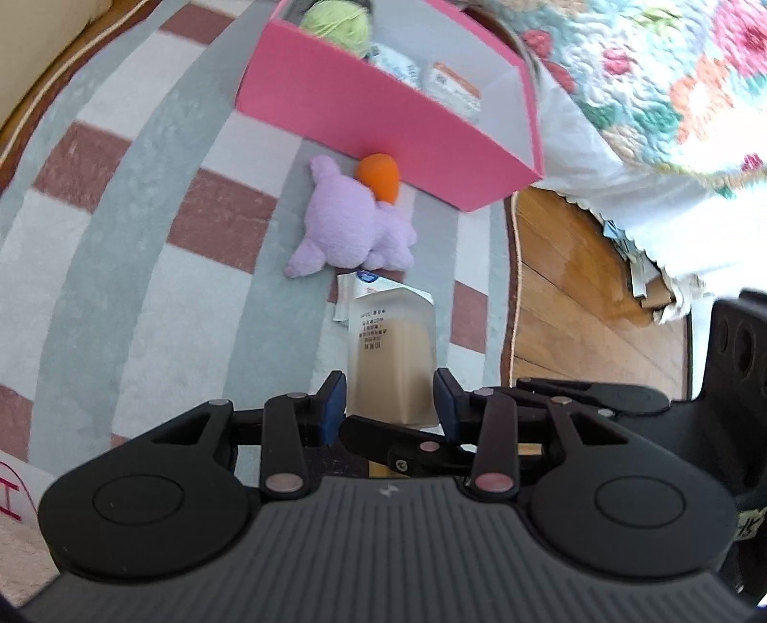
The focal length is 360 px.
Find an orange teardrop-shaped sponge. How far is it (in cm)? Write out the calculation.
Position in the image: (377, 171)
Edge pixels: (364, 158), (398, 193)
Span in the image = √((398 - 364)² + (193 - 158)²) = 49 px
True span ≈ 4.2 cm
Depth = focal length · true span / span in the image = 360 · 4.2 / 49 = 30.9 cm
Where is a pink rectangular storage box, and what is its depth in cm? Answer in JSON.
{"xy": [302, 85], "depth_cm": 22.8}
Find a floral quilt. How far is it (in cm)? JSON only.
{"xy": [653, 91], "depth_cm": 27.9}
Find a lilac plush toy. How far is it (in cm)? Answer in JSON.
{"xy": [350, 230], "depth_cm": 25.5}
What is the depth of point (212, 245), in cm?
22.8
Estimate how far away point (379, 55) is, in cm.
33.8
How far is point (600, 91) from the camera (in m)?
0.33
